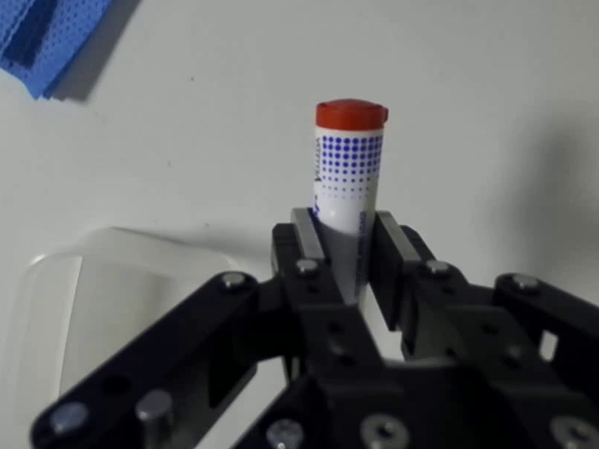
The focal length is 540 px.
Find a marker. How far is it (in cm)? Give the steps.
Position in the image: (350, 118)
Endpoints: (314, 196), (374, 204)
Size in the image = √((374 - 314)² + (204 - 196)²) = 61 px
True size ≈ 1.7 cm
Distance = focal length × true size / size in the image = 540 × 1.7 / 61 = 15.0 cm
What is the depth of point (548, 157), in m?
0.27
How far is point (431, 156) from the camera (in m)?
0.27
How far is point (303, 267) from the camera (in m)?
0.13
